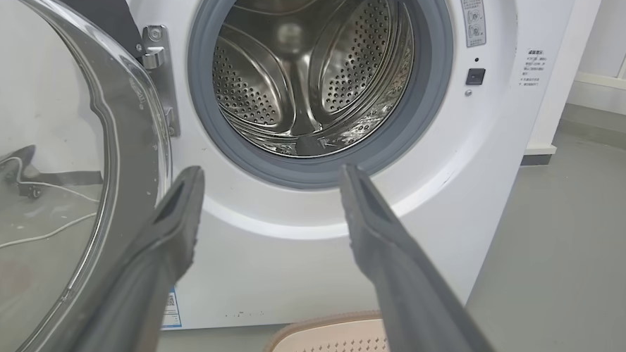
What depth would a depth sensor at the camera report for point (x=327, y=284) in mm? Format: JSON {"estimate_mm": 611}
Verify: point (x=245, y=77) has smaller depth from the camera than point (x=451, y=13). Format: JSON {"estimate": false}
Is point (x=207, y=232) less than 800 mm away from where the picture was taken? Format: JSON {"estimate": true}
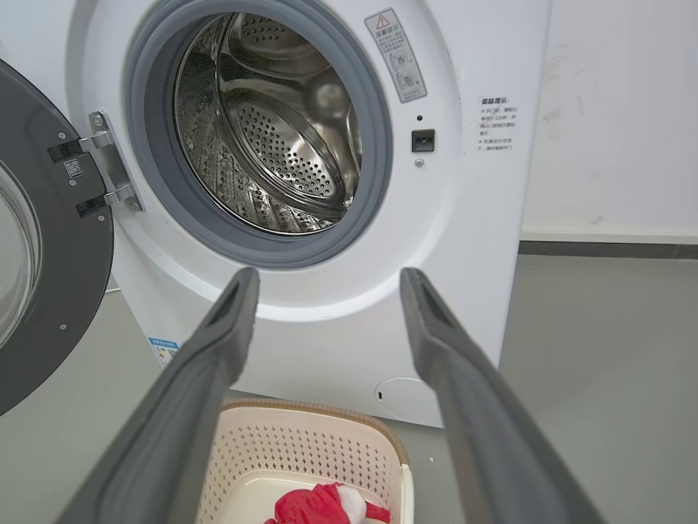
What depth would a depth sensor at the camera report for point (x=265, y=416) in mm? Format: JSON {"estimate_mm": 520}
Verify: point (x=506, y=348) has smaller depth from the camera than point (x=607, y=179). Format: JSON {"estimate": true}
Is point (x=408, y=135) less than 200 mm away from where the picture was taken? Format: JSON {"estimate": false}
